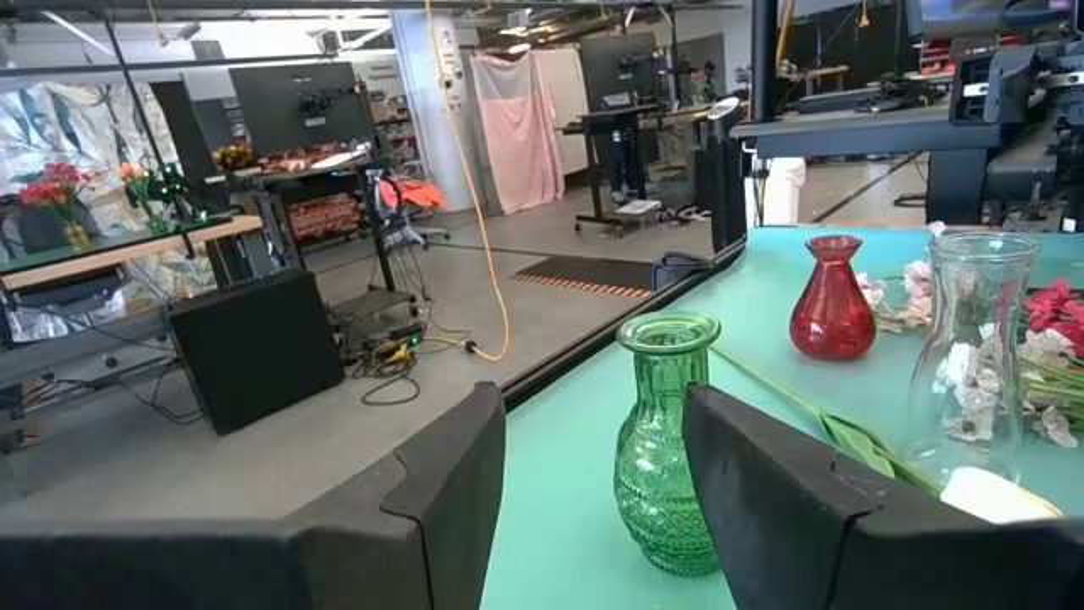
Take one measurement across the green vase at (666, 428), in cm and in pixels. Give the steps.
Physical size ≈ 13.4 cm
Edges: (665, 570), (667, 312)
Apparent size = √((667 - 665)² + (570 - 312)²) = 258 px
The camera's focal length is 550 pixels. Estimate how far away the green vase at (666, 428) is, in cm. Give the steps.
Distance from the camera = focal length × physical size / apparent size = 550 × 13.4 / 258 = 28.6 cm
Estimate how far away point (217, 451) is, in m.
2.215
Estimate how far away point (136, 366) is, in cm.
301.9
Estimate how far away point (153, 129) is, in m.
4.085
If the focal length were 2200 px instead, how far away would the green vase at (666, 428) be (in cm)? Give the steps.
Distance from the camera = focal length × physical size / apparent size = 2200 × 13.4 / 258 = 114.3 cm
